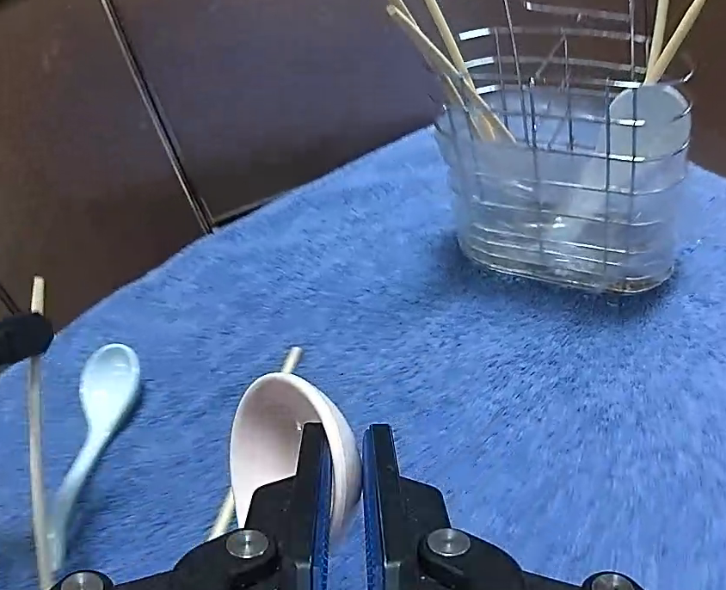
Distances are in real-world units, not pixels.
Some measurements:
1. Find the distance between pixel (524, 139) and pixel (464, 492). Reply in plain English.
Straight-line distance, pixel (524, 139) to pixel (464, 492): 6.9 in.
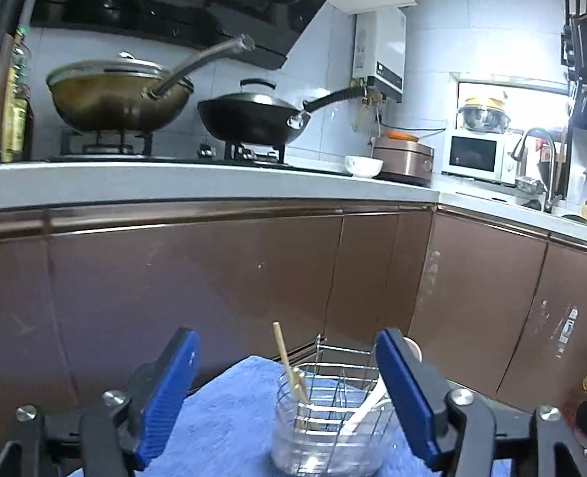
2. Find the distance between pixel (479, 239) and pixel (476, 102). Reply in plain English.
Straight-line distance, pixel (479, 239) to pixel (476, 102): 33.0 in.
